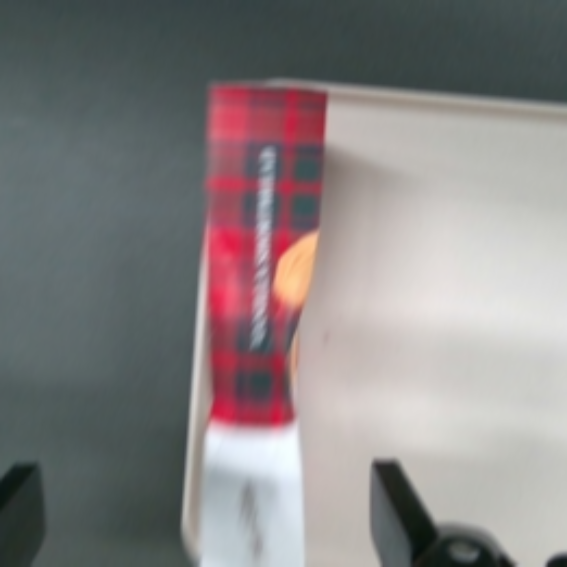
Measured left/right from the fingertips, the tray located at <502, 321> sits 15.1 centimeters to the right.
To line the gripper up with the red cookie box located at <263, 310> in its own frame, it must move 3.9 centimeters up.
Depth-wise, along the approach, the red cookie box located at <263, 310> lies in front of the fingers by 3.5 centimeters.
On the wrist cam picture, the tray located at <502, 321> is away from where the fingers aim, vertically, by 1.1 centimeters up.
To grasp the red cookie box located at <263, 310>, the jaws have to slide right.
